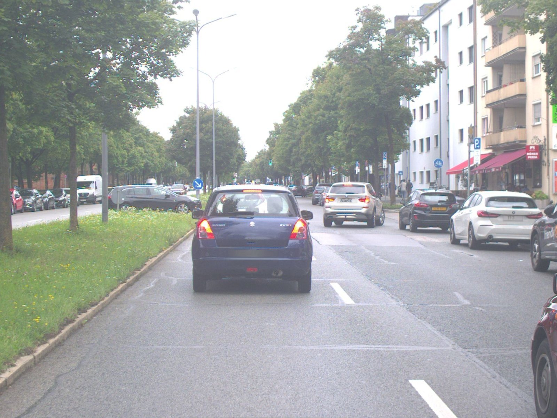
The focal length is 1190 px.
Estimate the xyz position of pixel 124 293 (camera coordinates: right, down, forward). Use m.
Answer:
(-2.03, 1.10, 15.73)

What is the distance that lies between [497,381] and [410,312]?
207 inches

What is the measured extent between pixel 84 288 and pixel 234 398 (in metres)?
6.29

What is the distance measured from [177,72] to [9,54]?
11.5 m

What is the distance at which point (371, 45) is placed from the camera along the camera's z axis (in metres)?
69.9

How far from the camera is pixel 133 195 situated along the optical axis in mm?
48039

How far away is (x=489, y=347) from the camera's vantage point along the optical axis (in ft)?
37.5

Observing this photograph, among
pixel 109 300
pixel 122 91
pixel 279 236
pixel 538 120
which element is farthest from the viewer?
pixel 538 120

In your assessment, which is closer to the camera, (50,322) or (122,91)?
(50,322)

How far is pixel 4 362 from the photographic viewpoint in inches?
352

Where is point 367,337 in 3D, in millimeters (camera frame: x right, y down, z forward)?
(901, 1285, 12067)

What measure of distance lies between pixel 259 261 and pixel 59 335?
17.3ft

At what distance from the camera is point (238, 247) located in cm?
1587

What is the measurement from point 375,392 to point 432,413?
37.0 inches

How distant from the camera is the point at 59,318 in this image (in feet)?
37.9

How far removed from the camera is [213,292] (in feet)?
53.1

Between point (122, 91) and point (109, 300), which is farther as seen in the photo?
point (122, 91)

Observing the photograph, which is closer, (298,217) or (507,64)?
(298,217)

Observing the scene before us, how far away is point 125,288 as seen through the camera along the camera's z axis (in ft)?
51.9

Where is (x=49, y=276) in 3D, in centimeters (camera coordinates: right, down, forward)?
(-305, 89, 1585)

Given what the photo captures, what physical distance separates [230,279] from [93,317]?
3939 mm

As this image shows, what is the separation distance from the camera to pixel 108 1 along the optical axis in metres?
19.6

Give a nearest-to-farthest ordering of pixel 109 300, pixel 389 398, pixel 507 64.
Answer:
pixel 389 398 < pixel 109 300 < pixel 507 64
